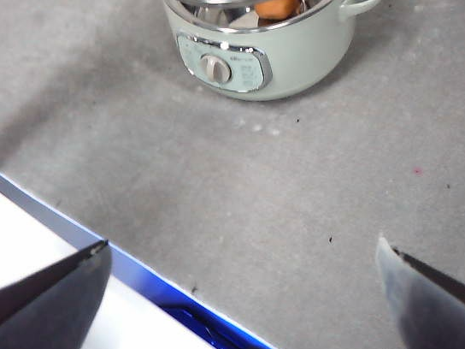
### What's the offset between my fingertips and the pot seen at <263, 57>, per axis of my own frame? (in cm)
right: 1.4, up: 4.0, forward: 33.2

### Quick check: fingertips to the orange-brown potato seen at <278, 8>, along the approach axis, how far? (in cm)
41.3

### Need to know: does aligning with the orange-brown potato seen at <278, 8> require a leftward move of the jaws? Reply YES or NO.
NO

